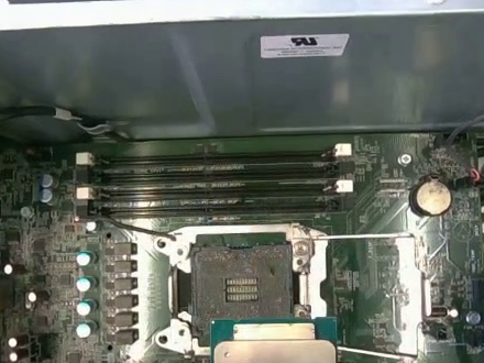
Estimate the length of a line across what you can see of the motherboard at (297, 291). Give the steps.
Physical span ≈ 27.8 cm
Edge pixels: (12, 305), (483, 282)
Span in the image = √((483 − 12)² + (305 − 282)²) = 472 px
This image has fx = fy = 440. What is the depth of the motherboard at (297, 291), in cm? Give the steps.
Depth = focal length × physical span / span in the image = 440 × 27.8 / 472 = 25.9 cm
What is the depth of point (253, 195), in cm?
26.0
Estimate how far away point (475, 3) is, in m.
0.114
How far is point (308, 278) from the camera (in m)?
0.252
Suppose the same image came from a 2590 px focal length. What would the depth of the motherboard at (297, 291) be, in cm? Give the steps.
Depth = focal length × physical span / span in the image = 2590 × 27.8 / 472 = 152.5 cm
